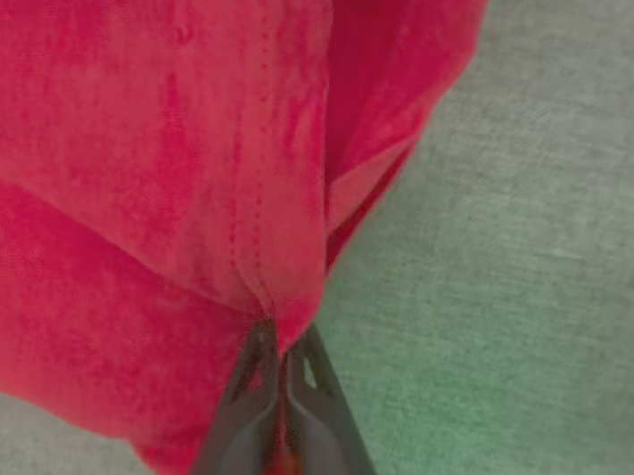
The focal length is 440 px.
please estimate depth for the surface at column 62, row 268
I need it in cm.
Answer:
9.8
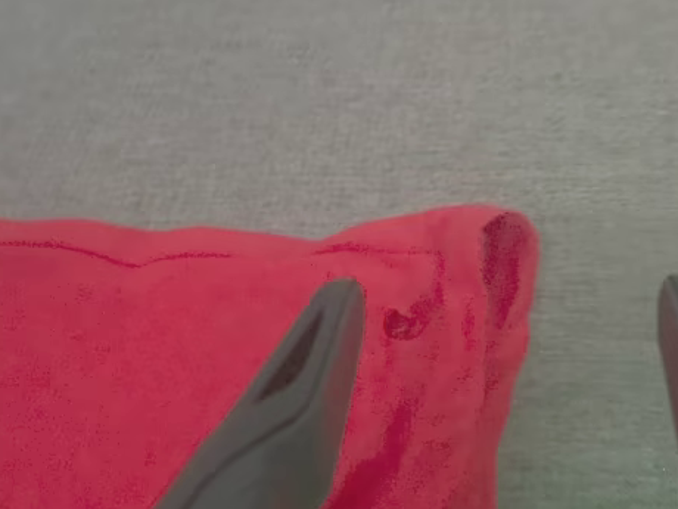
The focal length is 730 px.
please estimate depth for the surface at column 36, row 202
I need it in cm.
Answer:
22.5
